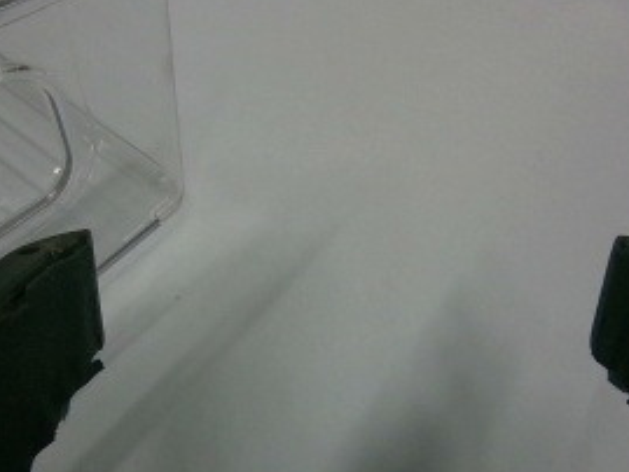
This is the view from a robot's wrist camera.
1. So how far is the point at <574, 452> from the point at <178, 118> in millimeters? Answer in JSON.
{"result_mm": 152}
2. Which one is closer up, the point at <202, 164> or the point at <445, 12>? Answer in JSON.
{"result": "point at <202, 164>"}
3. Order the point at <333, 281> and the point at <263, 417> by distance to the camera: which is closest? Answer in JSON.
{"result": "point at <263, 417>"}
4. Tell me the distance from the camera to the point at <574, 452>. (in millimeters) Answer in JSON.
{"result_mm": 126}
5. closer one? the point at <178, 118> / the point at <178, 248>
Answer in JSON.
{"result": "point at <178, 248>"}
6. Give me the direct distance from the point at <445, 12> to the point at <263, 417>. (in millimeters) Answer in JSON.
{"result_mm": 203}
